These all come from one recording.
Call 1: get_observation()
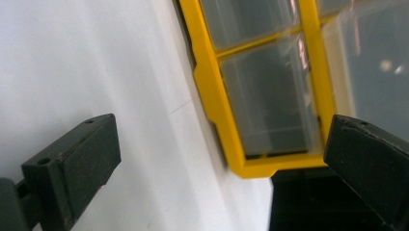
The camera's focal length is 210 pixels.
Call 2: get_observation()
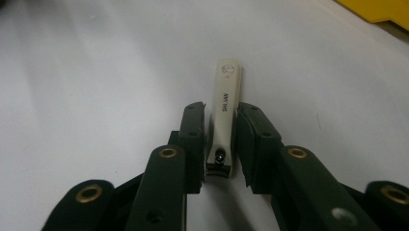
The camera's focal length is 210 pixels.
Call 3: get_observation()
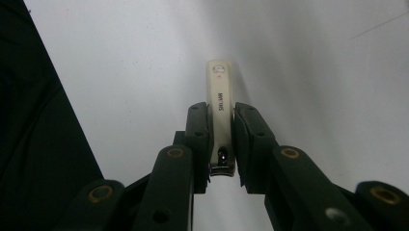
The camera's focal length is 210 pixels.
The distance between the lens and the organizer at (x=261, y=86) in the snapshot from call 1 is 8.1 inches.
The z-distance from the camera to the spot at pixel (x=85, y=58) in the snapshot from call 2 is 5.4 inches.
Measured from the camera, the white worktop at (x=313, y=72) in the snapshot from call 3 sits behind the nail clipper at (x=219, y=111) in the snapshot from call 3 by 2.2 inches.
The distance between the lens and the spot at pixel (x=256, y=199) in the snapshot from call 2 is 3.8 inches.
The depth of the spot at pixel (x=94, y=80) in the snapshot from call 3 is 6.4 inches.
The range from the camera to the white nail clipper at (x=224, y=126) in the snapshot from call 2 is 3.6 inches.
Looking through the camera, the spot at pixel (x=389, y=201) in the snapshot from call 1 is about 2.5 inches away.
